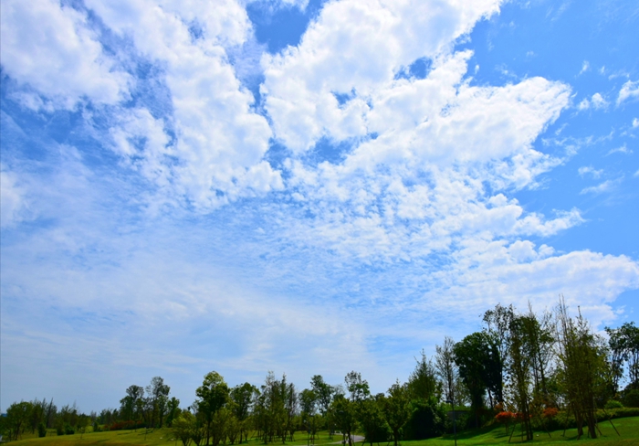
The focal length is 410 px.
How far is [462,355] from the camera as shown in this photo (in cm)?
6294

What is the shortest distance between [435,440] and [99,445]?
57609 mm

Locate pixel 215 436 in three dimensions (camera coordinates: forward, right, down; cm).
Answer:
(4966, -1252, 2576)

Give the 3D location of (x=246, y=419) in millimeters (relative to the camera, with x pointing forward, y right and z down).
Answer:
(68750, -12145, 32921)

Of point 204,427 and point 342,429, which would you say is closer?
point 342,429

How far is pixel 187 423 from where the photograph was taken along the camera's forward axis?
168 ft

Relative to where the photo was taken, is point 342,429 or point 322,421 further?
point 322,421

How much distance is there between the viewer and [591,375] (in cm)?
3441

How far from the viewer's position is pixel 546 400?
45.3m

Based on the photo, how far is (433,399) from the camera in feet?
189

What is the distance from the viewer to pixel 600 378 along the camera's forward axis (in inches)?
1382

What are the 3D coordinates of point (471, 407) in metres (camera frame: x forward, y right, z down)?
(62.50, 23.12, 27.98)

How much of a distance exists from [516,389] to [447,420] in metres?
23.8

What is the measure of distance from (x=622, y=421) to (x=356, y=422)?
991 inches

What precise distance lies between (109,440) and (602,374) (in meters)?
80.0

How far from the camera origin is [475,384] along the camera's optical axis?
60875 mm

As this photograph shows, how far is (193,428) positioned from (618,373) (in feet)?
190

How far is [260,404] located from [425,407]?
3329 centimetres

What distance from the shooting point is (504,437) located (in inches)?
1742

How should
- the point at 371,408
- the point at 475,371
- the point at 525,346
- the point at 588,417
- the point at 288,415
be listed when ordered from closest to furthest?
the point at 588,417, the point at 371,408, the point at 525,346, the point at 475,371, the point at 288,415

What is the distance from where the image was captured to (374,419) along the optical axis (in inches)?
1594

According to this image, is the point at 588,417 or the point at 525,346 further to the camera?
the point at 525,346

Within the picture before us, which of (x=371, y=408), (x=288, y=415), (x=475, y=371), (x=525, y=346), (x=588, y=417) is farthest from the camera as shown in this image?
(x=288, y=415)
